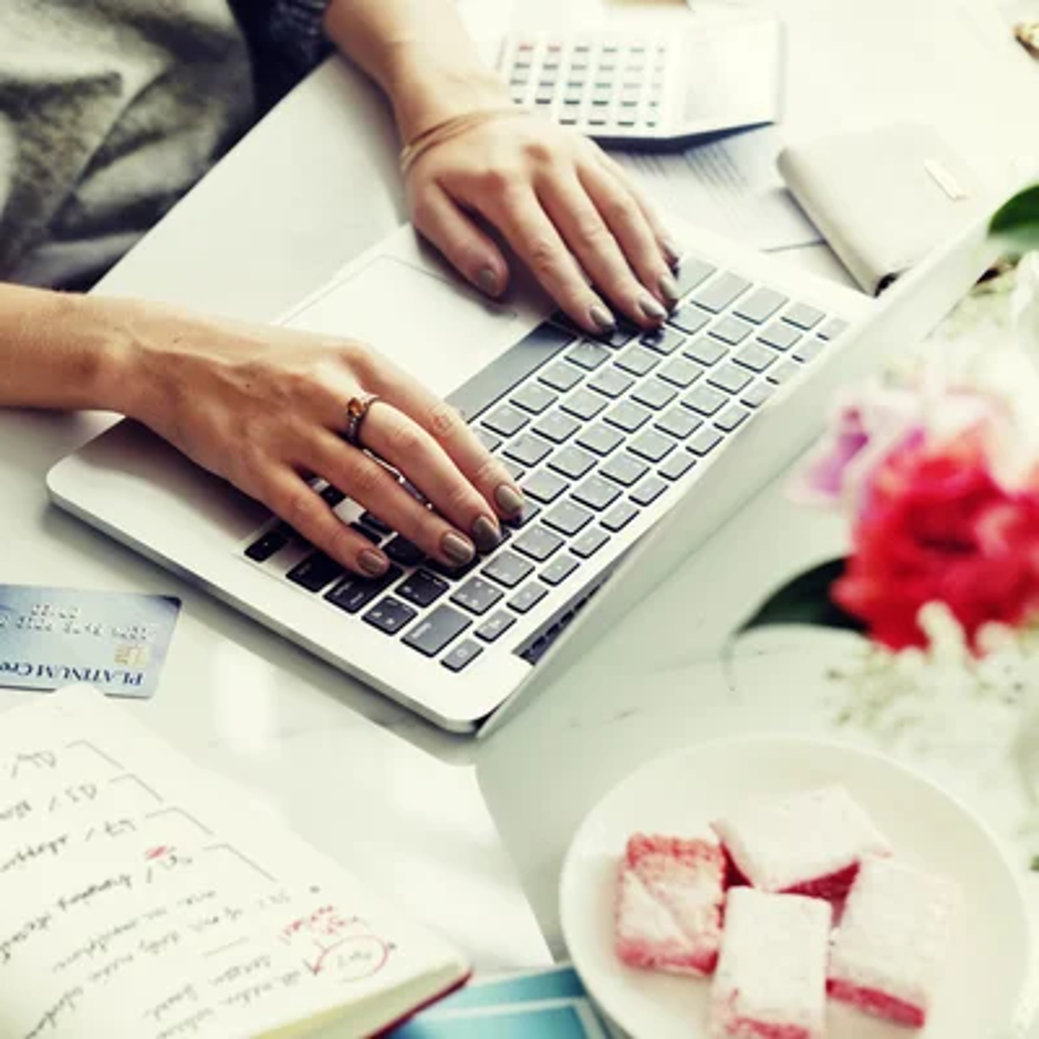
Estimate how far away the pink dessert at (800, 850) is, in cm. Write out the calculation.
Edges: (722, 844), (889, 846)
Real size ≈ 6.5 cm
Apparent size = √((889 − 722)² + (846 − 844)²) = 167 px
Focal length ≈ 1550 px
Depth = focal length × real size ÷ apparent size = 1550 × 6.5 ÷ 167 = 60.3 cm
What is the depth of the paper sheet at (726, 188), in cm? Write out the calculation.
Edges: (608, 148), (818, 242)
Real size ≈ 15.1 cm
Apparent size = √((818 − 608)² + (242 − 148)²) = 230 px
Depth = focal length × real size ÷ apparent size = 1550 × 15.1 ÷ 230 = 101.8 cm
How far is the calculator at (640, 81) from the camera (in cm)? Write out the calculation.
Edges: (509, 91), (782, 72)
Real size ≈ 19.2 cm
Apparent size = √((782 − 509)² + (91 − 72)²) = 274 px
Depth = focal length × real size ÷ apparent size = 1550 × 19.2 ÷ 274 = 108.6 cm
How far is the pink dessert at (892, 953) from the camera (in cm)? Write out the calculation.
Edges: (916, 867), (866, 1013)
Real size ≈ 5.6 cm
Apparent size = √((916 − 866)² + (1013 − 867)²) = 154 px
Depth = focal length × real size ÷ apparent size = 1550 × 5.6 ÷ 154 = 56.4 cm
